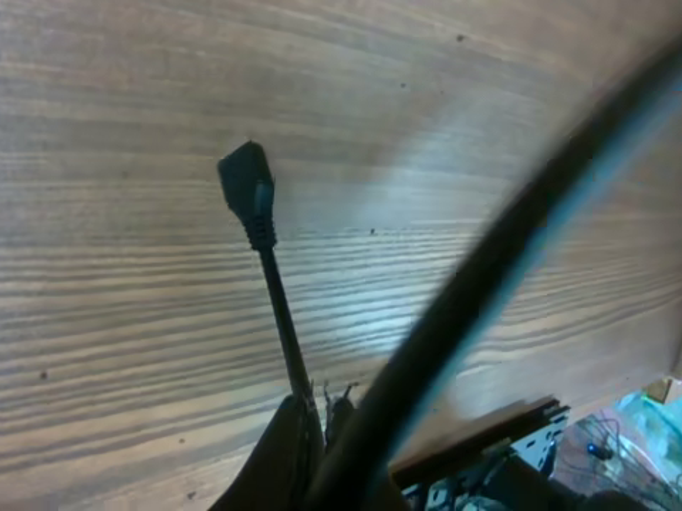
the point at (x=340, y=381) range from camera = 33.6 cm.
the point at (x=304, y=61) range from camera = 24.6 cm.
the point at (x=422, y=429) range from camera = 41.7 cm.
